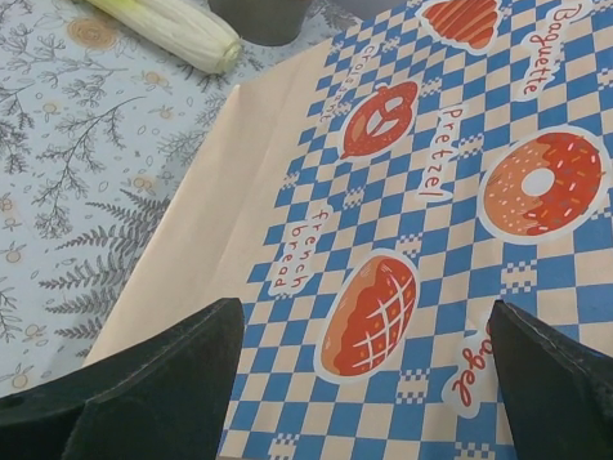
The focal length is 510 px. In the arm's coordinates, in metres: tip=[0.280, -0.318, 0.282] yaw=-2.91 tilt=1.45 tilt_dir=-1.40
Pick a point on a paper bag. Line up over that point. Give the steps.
Paper bag: pixel (439, 162)
Going straight down, the gripper lands at: (302, 370)
Gap right in the picture ≈ 0.041 m
Gap up in the picture ≈ 0.086 m
Picture right, in the arm's axes = (cos(yaw), sin(yaw)) = (cos(-2.91), sin(-2.91)) = (-0.973, -0.230)
Picture up, in the arm's axes = (-sin(yaw), cos(yaw)) = (0.230, -0.973)
Move = gap right * picture right + gap up * picture up = 0.041 * (-0.973, -0.230) + 0.086 * (0.230, -0.973) = (-0.020, -0.093) m
Goal = tip + move = (0.280, -0.318) + (-0.020, -0.093) = (0.260, -0.411) m
Distance to move = sqrt((-0.020)^2 + (-0.093)^2) = 0.095 m
Lined up before the move (within 0.02 m)? 0.095 >= 0.02, so no
